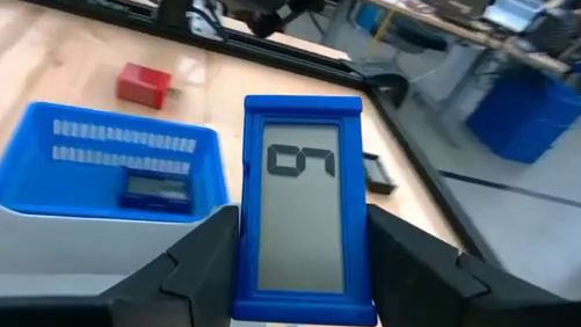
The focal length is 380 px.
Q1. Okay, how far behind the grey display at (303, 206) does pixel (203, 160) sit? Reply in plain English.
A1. Pixel (203, 160) sits deeper in the scene than the grey display at (303, 206), by 23.3 cm.

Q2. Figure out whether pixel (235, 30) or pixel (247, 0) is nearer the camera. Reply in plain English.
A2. Of pixel (247, 0) and pixel (235, 30), the shallower in depth is pixel (247, 0).

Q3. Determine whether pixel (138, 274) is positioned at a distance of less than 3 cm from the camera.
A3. No

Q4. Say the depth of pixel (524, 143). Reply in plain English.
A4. Pixel (524, 143) has a depth from the camera of 296.9 cm.

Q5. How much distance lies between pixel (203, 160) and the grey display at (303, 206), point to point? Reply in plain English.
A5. Straight-line distance, pixel (203, 160) to the grey display at (303, 206): 24.7 cm.

